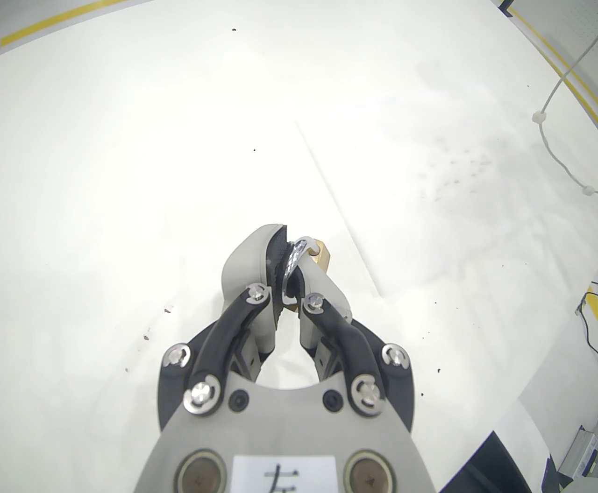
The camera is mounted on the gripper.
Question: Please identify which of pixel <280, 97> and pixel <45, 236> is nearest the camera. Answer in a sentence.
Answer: The closer one is pixel <45, 236>.

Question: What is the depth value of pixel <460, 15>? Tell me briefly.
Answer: About 33.9 cm from the camera.

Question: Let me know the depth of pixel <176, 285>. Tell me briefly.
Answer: About 17.7 cm.

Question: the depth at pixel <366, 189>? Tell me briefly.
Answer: 22.4 cm, roughly.

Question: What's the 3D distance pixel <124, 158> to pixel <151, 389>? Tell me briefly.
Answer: Estimated: 19.2 cm.

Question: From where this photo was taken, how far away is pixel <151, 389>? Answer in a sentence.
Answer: I'd estimate 15.8 cm.

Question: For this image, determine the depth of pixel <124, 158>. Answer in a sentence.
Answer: I'd say 19.1 cm.

